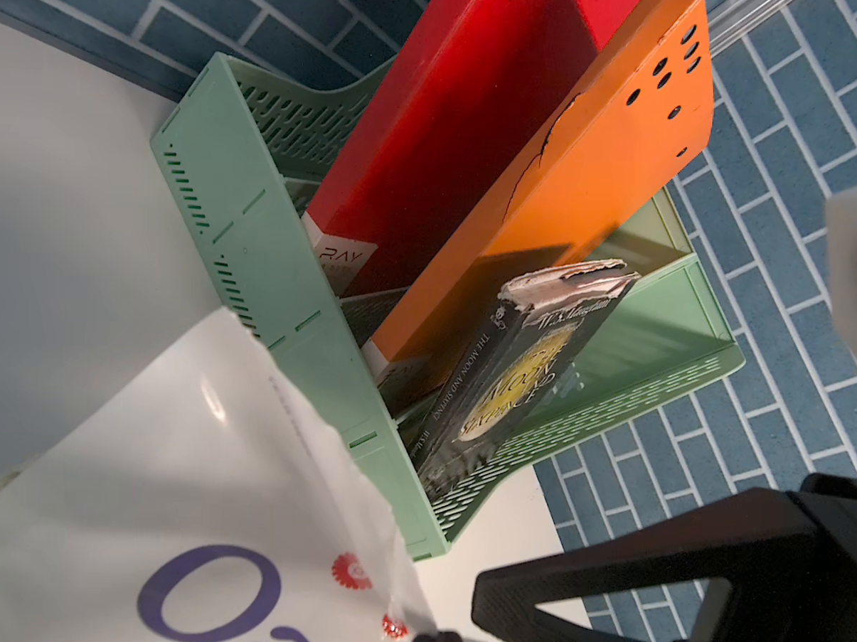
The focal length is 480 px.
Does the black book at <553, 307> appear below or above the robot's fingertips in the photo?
above

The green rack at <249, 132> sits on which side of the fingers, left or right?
left

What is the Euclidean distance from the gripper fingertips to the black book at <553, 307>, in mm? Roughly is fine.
181 mm

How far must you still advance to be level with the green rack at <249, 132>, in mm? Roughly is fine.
257 mm

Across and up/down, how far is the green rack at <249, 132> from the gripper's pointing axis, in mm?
left: 113 mm, then up: 77 mm

